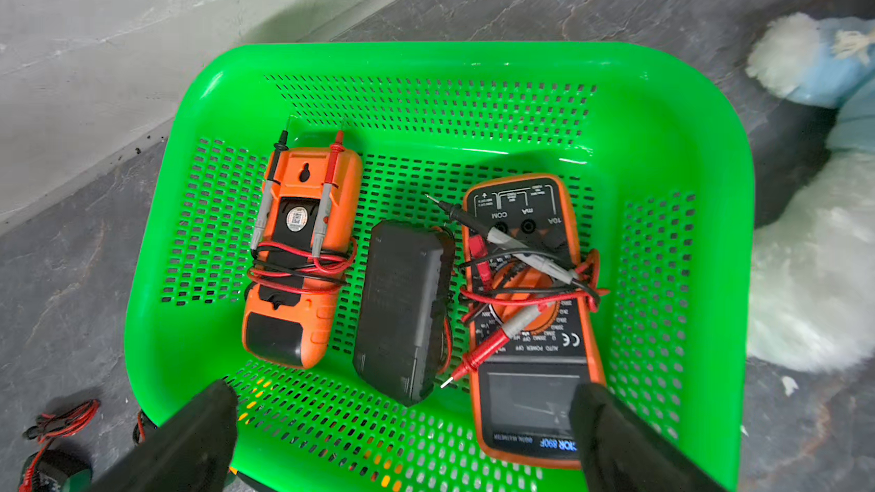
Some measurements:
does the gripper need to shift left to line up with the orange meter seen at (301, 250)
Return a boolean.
true

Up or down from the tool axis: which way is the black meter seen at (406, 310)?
down

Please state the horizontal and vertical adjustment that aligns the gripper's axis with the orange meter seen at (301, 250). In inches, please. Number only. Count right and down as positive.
(-3.5, 2.9)

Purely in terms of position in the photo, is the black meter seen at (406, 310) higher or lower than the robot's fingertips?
higher

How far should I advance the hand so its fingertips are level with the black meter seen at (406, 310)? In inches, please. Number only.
5.1

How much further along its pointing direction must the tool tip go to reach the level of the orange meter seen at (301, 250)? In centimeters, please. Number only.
17.0

